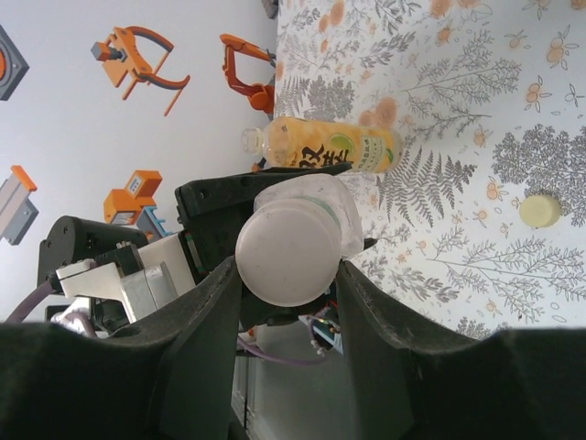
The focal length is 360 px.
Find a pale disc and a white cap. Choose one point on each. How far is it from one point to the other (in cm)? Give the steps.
Pale disc: pixel (540, 210), depth ≈ 32.0 cm
White cap: pixel (288, 254), depth ≈ 13.6 cm
Offset across the image ≈ 22.4 cm
Depth offset = 32.0 − 13.6 = 18.4 cm
Distance = √(offset across the image² + depth offset²) = √(22.4² + 18.4²) = 29.0 cm
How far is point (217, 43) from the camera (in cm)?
79.3
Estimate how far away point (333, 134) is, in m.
0.420
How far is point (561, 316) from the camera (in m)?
0.316
